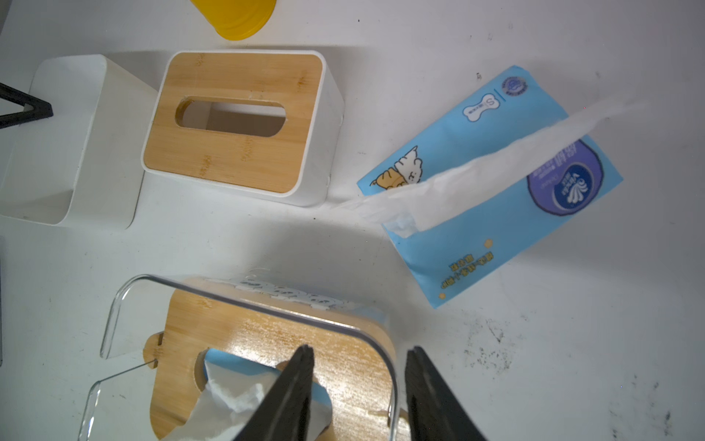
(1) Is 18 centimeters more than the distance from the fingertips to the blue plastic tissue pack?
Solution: yes
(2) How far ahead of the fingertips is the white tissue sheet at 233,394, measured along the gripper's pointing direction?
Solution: ~2.5 centimeters
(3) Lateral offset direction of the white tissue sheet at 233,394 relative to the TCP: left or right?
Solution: left
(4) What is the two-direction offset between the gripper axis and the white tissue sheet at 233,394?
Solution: left: 7.3 centimeters, then down: 6.5 centimeters
